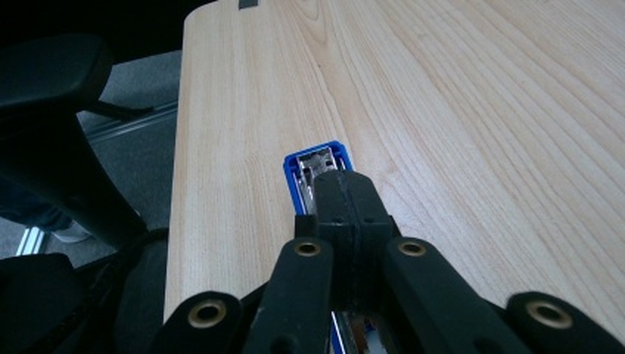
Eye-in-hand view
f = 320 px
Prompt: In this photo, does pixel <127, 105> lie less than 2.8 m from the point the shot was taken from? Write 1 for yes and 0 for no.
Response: 1

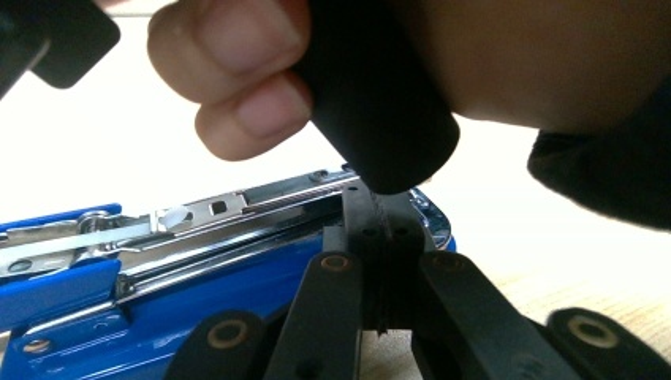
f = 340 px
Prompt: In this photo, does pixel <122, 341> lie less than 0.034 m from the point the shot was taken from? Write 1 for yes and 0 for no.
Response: 0

